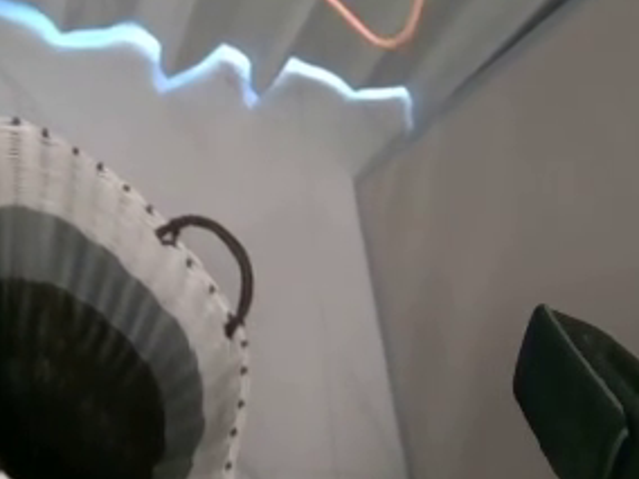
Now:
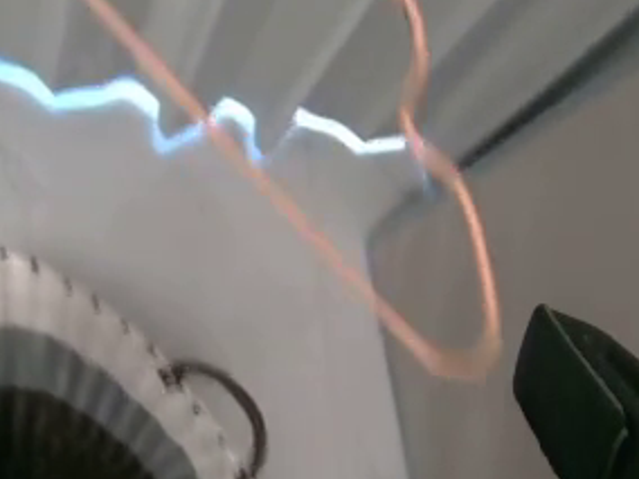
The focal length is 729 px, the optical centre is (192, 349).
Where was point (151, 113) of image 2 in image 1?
[153, 55]
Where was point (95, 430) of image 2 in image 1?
[96, 323]
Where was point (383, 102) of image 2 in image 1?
[369, 52]
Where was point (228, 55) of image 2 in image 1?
[222, 1]
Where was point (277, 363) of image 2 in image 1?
[268, 286]
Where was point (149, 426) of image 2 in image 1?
[146, 303]
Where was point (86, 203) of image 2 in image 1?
[90, 134]
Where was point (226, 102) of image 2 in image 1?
[223, 48]
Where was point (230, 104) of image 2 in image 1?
[227, 50]
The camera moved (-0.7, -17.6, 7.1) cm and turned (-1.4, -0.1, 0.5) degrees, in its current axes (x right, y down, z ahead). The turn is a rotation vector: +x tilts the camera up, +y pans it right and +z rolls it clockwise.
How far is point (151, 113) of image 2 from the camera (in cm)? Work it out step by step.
In image 1: (153, 55)
Lens distortion: small
Without the rotation = (153, 55) rotated by (1.4, 0.1, -0.5) degrees = (151, 34)
Parallax in y = 34 − 113 = -79 px
Pixels from centre = 34 − 349 = -315 px
Depth = (focal length × move down − pixels from centre × move ahead) / parallax = (729 × (-17.6) − (-315) × 7.1) / (-79) = (-12830.4 − (-2236.5)) / (-79) = -10593.9 / (-79) = 134.1 cm
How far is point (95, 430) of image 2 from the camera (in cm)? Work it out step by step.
In image 1: (96, 323)
Lens distortion: small
Without the rotation = (96, 323) rotated by (1.4, 0.1, -0.5) degrees = (97, 306)
Parallax in y = 306 − 430 = -124 px
Pixels from centre = 306 − 349 = -43 px
Depth = (focal length × move down − pixels from centre × move ahead) / parallax = (729 × (-17.6) − (-43) × 7.1) / (-124) = (-12830.4 − (-305.3)) / (-124) = -12525.1 / (-124) = 101.0 cm
